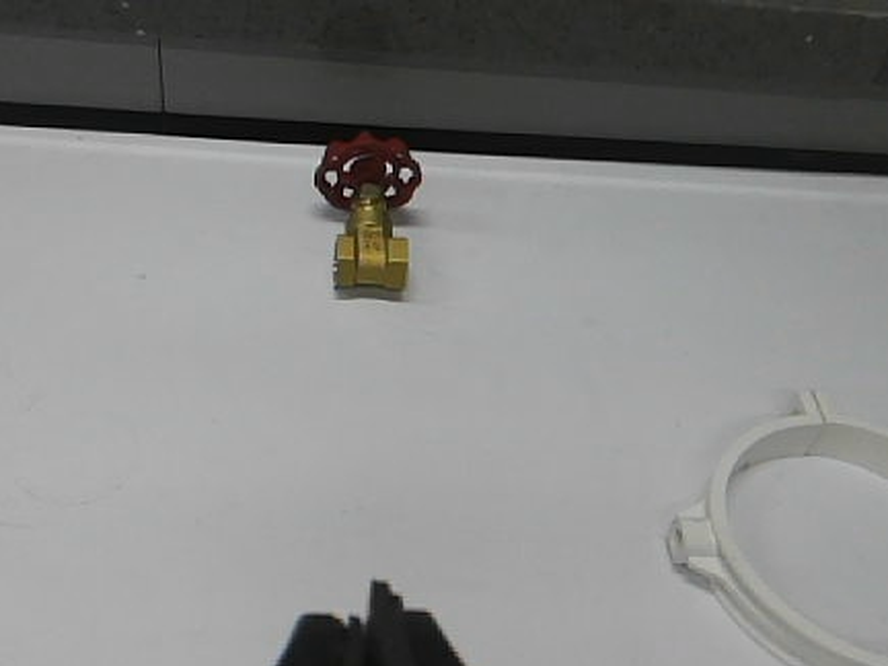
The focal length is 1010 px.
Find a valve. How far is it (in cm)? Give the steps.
Position in the image: (366, 175)
Opposite edges: (363, 283), (369, 133)
Span in the image = sqrt((369 - 363)^2 + (283 - 133)^2) = 150 px
True span ≈ 7.4 cm
Depth = focal length * true span / span in the image = 1010 * 7.4 / 150 = 49.8 cm
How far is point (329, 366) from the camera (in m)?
0.447
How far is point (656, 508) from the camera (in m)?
0.410
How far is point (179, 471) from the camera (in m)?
0.401
